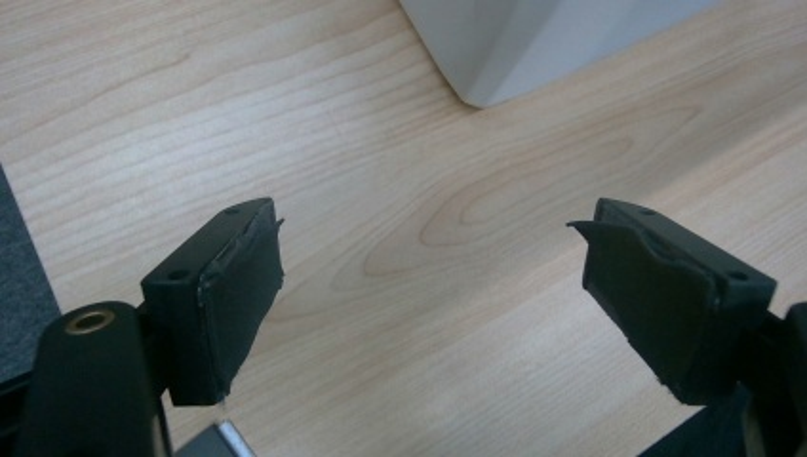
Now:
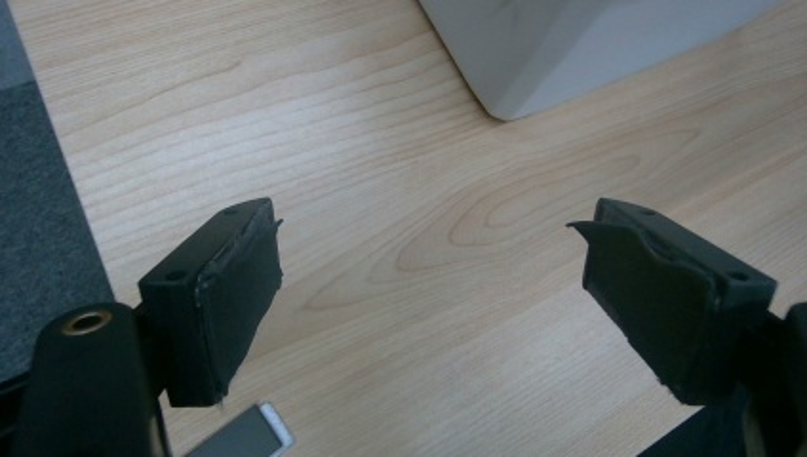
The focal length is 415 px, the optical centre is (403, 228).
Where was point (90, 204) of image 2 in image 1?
[32, 217]
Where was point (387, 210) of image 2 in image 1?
[352, 210]
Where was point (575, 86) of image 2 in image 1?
[556, 66]
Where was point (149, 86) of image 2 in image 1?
[91, 86]
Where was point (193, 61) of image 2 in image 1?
[138, 56]
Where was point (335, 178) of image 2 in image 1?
[296, 177]
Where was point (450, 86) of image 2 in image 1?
[420, 70]
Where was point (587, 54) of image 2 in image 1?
[561, 31]
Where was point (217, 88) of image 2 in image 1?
[166, 84]
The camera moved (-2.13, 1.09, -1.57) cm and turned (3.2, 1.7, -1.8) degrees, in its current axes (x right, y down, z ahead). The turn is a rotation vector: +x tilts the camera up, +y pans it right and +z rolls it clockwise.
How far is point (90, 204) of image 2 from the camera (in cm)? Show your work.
Match in image 1: (32, 217)
Lens distortion: small
Without the rotation = (32, 217) rotated by (-3.2, -1.7, 1.8) degrees = (10, 228)
Disparity in x = 10 − 90 = -80 px
Pixels from centre = 10 − 403 = -393 px
Depth = (focal length × move right − pixels from centre × move ahead) / disparity = (415 × (-2.13) − (-393) × (-1.57)) / (-80) = (-883.95 − 617.01) / (-80) = -1500.96 / (-80) = 18.8 cm
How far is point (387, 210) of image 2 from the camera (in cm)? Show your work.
Match in image 1: (352, 210)
Lens distortion: small
Without the rotation = (352, 210) rotated by (-3.2, -1.7, 1.8) degrees = (340, 231)
Disparity in x = 340 − 387 = -47 px
Pixels from centre = 340 − 403 = -63 px
Depth = (focal length × move right − pixels from centre × move ahead) / disparity = (415 × (-2.13) − (-63) × (-1.57)) / (-47) = (-883.95 − 98.91) / (-47) = -982.86 / (-47) = 20.9 cm
